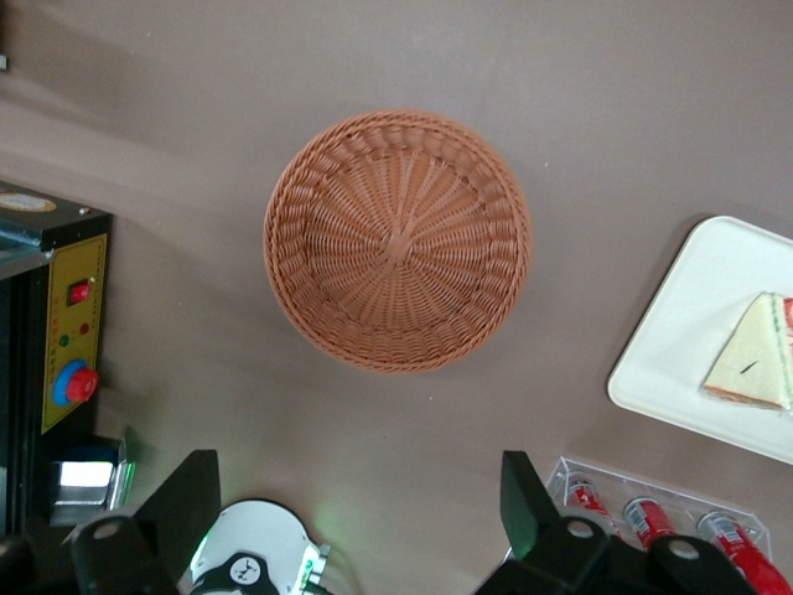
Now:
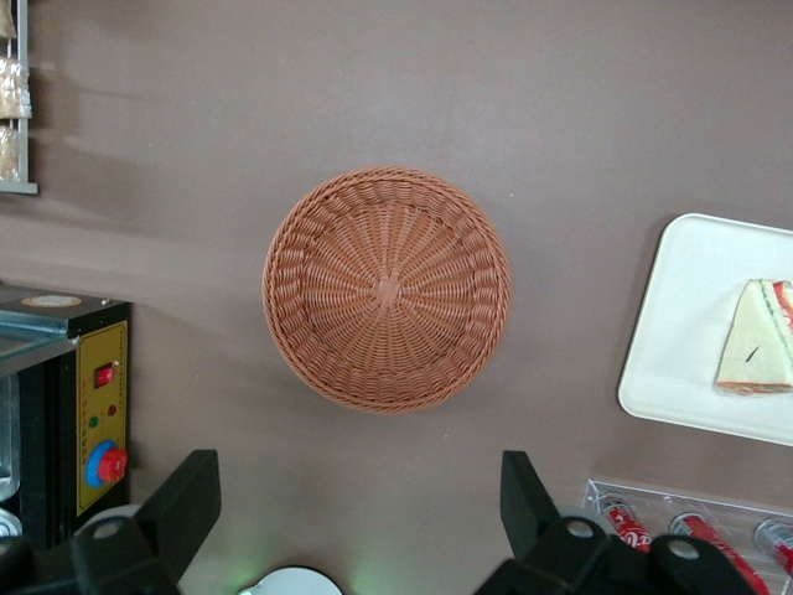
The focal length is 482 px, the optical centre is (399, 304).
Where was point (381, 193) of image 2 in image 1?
[408, 140]
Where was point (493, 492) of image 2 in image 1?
[467, 456]
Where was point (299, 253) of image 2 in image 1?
[308, 191]
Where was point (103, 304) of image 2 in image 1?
[81, 214]
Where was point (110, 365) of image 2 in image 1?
[86, 281]
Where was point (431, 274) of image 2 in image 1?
[446, 236]
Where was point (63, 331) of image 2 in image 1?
[36, 243]
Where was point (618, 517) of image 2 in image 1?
[584, 497]
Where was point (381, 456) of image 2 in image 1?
[362, 409]
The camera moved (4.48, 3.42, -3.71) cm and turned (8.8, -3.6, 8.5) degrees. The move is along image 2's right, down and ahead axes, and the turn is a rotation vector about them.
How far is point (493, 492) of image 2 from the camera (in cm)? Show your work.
Same point in image 1: (467, 456)
Lens distortion: small
Without the rotation = (467, 456) rotated by (-8.8, 3.6, -8.5) degrees = (533, 529)
Disparity in x = 533 - 493 = 40 px
Pixels from centre = 533 - 399 = 134 px
Depth = (focal length * move right - pixels from centre * move ahead) / disparity = (482 * 4.48 - 134 * (-3.71)) / 40 = (2159.36 - (-497.14)) / 40 = 2656.5 / 40 = 66.4 cm
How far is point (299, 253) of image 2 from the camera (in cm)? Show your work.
Same point in image 1: (308, 191)
Lens distortion: small
Without the rotation = (308, 191) rotated by (-8.8, 3.6, -8.5) degrees = (331, 279)
Disparity in x = 331 - 299 = 32 px
Pixels from centre = 331 - 399 = -68 px
Depth = (focal length * move right - pixels from centre * move ahead) / disparity = (482 * 4.48 - (-68) * (-3.71)) / 32 = (2159.36 - 252.28) / 32 = 1907.08 / 32 = 59.6 cm
